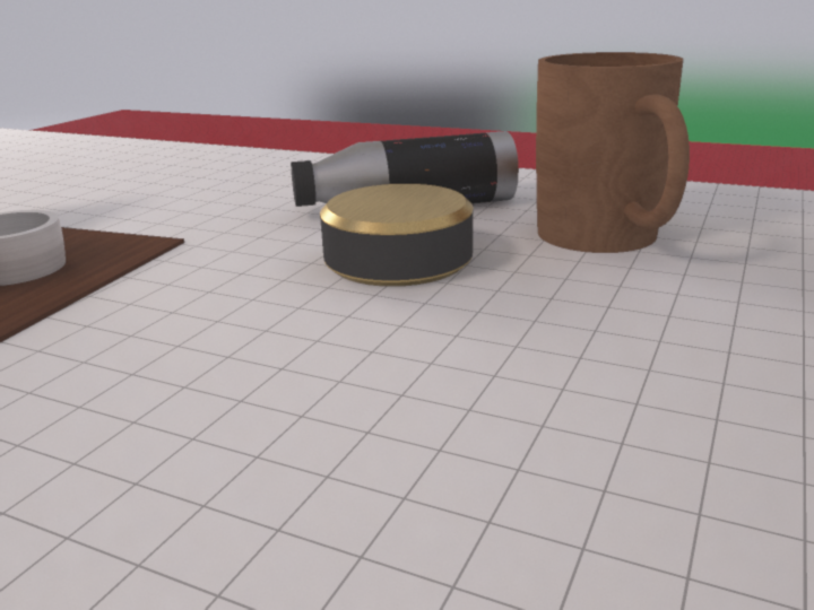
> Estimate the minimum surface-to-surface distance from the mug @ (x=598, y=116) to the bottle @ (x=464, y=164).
0.034 meters
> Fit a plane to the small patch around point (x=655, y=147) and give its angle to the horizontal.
88 deg
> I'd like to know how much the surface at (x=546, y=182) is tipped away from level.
87 deg
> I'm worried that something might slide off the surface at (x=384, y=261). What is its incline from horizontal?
90 deg
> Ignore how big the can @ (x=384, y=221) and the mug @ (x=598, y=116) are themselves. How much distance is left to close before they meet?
0.047 meters
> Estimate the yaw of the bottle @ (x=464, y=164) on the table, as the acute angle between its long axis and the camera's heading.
78 deg
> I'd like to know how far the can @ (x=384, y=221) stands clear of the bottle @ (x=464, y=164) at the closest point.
0.034 meters
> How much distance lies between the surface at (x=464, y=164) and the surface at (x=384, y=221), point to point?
0.136 meters
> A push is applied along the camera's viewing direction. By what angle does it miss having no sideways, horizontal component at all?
66 deg
